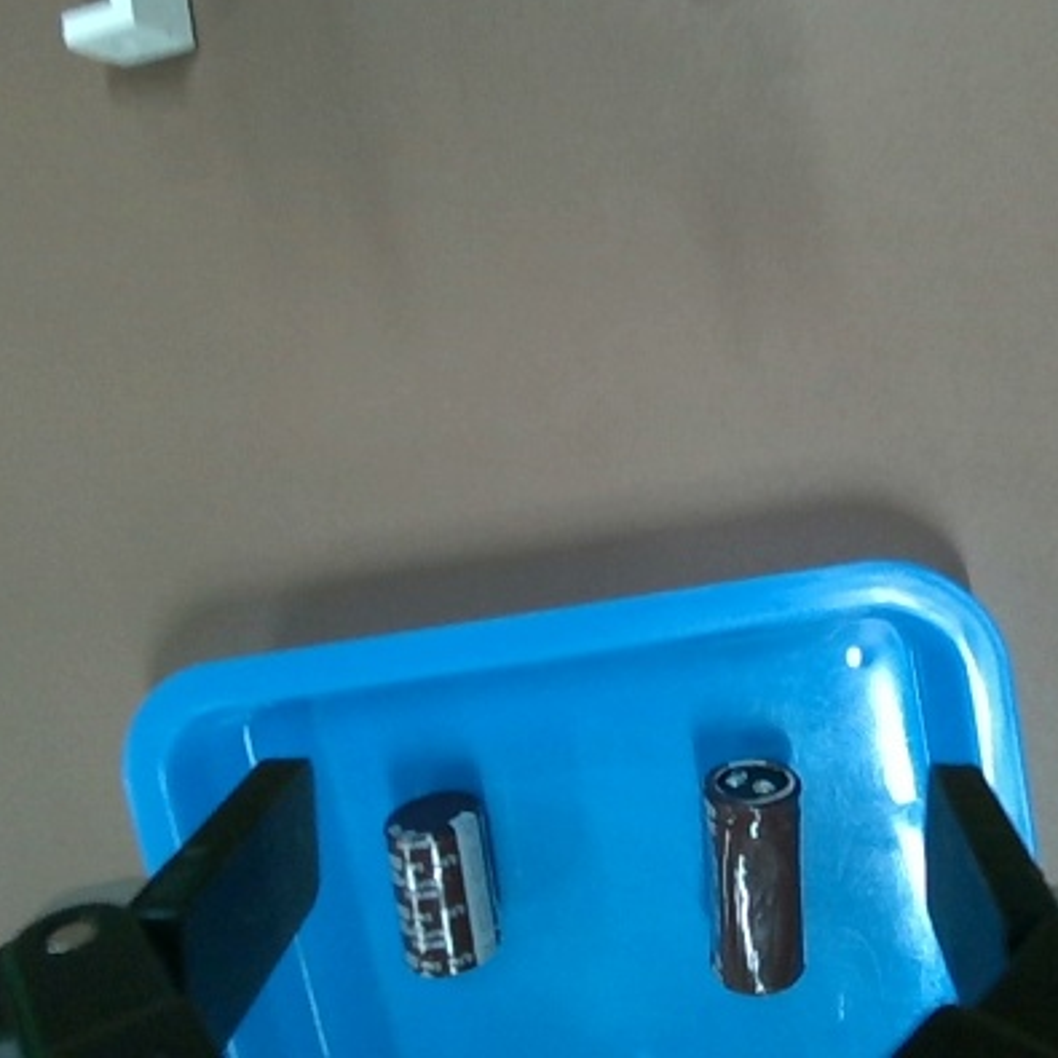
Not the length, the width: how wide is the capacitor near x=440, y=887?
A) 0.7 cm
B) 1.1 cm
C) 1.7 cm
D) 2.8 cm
D)
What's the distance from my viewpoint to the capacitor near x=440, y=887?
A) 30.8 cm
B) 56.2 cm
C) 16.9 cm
A)
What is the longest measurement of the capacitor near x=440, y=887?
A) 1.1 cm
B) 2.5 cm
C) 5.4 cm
C)
